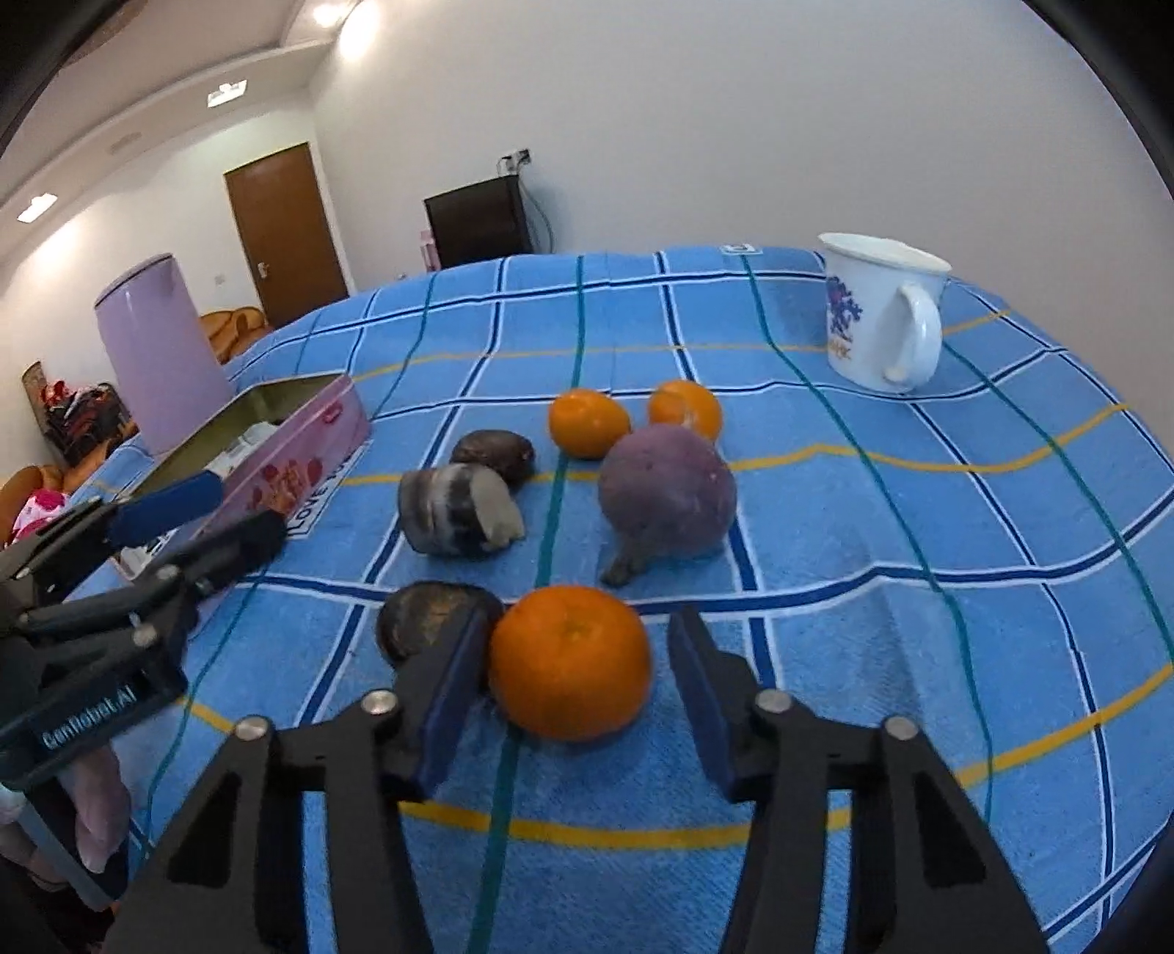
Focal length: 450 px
<question>Which side of the reddish-purple fruit at (666,488), left or right in the camera view, faces away from the white mug at (886,286)?</question>
<answer>left</answer>
<question>Viewed upside down, would the white mug at (886,286) look lower in the photo than the reddish-purple fruit at (666,488)?</question>
<answer>yes</answer>
<question>Which of the reddish-purple fruit at (666,488) or the white mug at (886,286) survives longer if the picture is cropped upward from its bottom?</question>
<answer>the white mug</answer>
